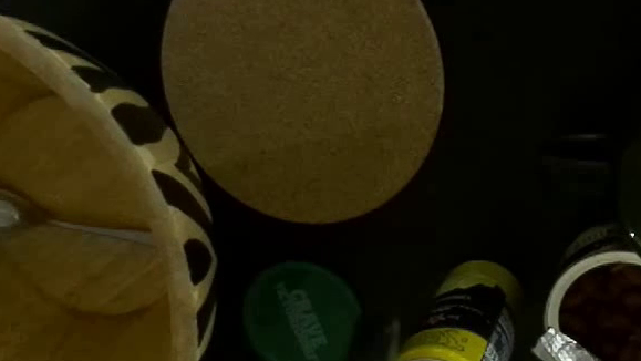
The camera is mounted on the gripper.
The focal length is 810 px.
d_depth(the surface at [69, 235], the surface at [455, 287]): 0.133 m
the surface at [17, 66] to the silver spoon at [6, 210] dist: 0.117 m
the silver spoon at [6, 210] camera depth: 0.603 m
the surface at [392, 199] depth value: 0.529 m
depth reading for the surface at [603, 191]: 0.391 m
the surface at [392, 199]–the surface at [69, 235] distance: 0.235 m
